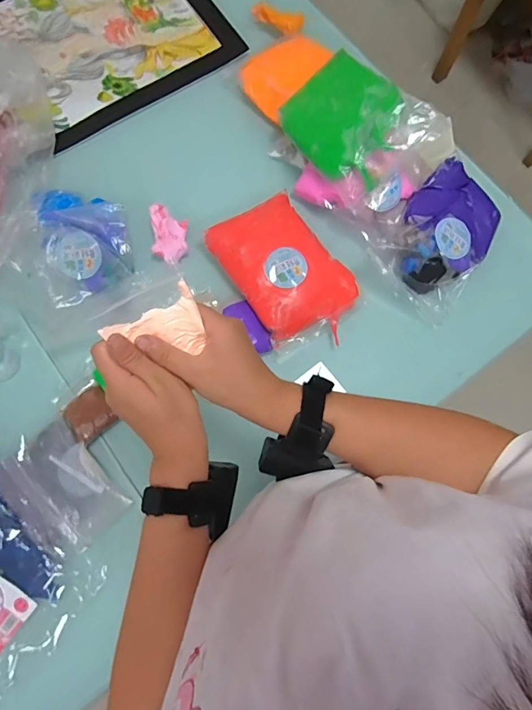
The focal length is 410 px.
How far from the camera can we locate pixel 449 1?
1584mm

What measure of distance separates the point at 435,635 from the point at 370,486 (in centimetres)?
12.0

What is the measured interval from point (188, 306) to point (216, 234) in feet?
1.227

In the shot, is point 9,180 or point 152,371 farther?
point 9,180

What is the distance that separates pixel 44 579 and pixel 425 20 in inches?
87.81

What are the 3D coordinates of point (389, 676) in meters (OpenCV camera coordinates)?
(0.052, 0.135, 0.174)

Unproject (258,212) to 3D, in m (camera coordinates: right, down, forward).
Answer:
(-0.013, -0.243, 0.708)

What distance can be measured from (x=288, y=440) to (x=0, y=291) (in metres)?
0.612

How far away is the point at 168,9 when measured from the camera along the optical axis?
0.860 meters

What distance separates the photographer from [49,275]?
70.7cm

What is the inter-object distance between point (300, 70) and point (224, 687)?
2.876ft

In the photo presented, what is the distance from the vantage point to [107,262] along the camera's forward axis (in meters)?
0.709

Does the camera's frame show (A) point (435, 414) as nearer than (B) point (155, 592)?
No

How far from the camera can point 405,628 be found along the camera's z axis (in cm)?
18.1

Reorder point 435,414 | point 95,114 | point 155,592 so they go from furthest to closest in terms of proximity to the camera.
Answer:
point 95,114
point 435,414
point 155,592

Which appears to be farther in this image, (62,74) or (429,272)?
(62,74)

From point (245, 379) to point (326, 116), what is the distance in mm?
529

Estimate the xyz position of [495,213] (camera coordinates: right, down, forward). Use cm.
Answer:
(40.1, -24.7, 72.5)

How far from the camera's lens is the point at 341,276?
0.698 meters

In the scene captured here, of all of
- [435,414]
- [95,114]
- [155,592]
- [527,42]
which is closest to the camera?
[155,592]

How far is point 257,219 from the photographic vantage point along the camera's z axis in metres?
0.702

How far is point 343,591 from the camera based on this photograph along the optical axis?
0.209 m

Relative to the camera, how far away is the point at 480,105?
1.614 metres
